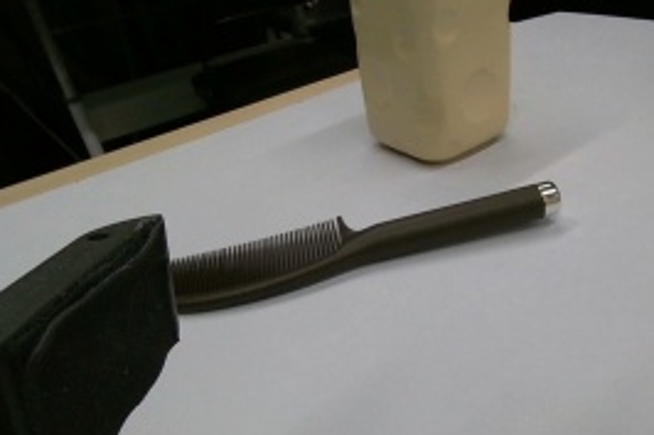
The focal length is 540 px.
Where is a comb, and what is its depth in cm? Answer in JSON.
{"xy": [227, 276], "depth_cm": 26.7}
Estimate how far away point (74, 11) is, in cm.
152.5
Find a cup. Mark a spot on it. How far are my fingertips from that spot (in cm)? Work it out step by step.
Where the fingertips would meet: pixel (443, 243), depth ≈ 11.2 cm
Cup: pixel (429, 11), depth ≈ 29.8 cm
Ahead = object depth - fingertip depth = 29.8 - 11.2 = 18.6 cm
Right of the fingertips ≈ 0.9 cm
Down from the fingertips ≈ -12.7 cm
Total distance = sqrt(ahead^2 + right^2 + down^2) = sqrt(18.6^2 + 0.9^2 + (-12.7)^2) = 22.5 cm
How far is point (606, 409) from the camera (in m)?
0.19
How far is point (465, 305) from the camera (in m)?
0.24
